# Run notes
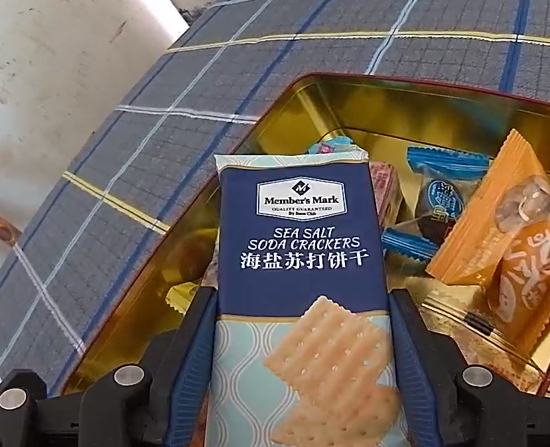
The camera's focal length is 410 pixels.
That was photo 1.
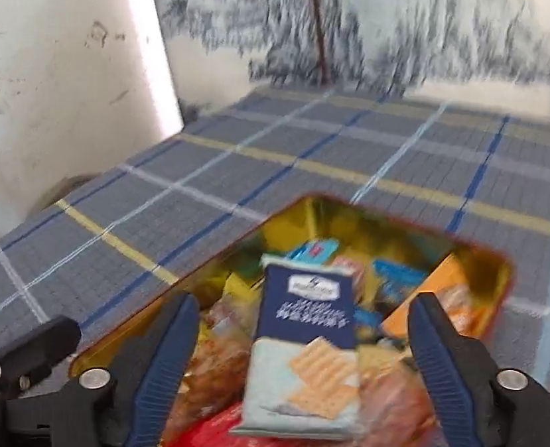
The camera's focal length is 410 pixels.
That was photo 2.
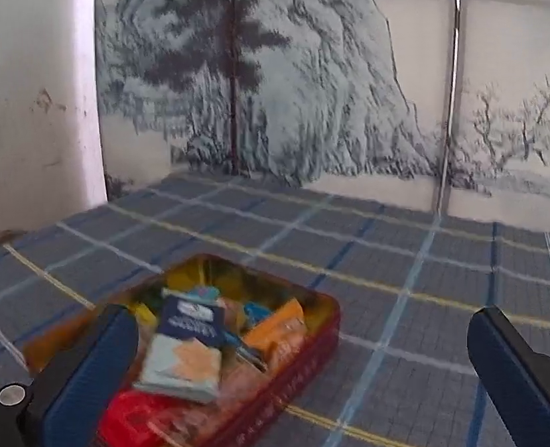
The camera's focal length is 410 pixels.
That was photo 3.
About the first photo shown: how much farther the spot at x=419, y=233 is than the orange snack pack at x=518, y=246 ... 4.6cm
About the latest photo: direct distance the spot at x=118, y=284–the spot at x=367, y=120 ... 60.5cm
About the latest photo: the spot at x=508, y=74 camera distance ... 66.4cm
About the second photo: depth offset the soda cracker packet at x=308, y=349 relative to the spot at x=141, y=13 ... -79.8cm
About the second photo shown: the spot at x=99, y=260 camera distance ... 38.0cm
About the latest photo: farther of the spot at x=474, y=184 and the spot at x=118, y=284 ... the spot at x=474, y=184
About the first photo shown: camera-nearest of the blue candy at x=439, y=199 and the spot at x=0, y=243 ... the blue candy at x=439, y=199
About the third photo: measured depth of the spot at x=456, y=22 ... 67.8cm
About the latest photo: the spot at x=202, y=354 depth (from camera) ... 30.2cm
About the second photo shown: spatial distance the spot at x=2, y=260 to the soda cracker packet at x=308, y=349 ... 38.8cm
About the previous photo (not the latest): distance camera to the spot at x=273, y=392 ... 18.1cm
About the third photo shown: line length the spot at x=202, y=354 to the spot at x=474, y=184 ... 69.0cm
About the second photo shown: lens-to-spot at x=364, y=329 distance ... 25.3cm
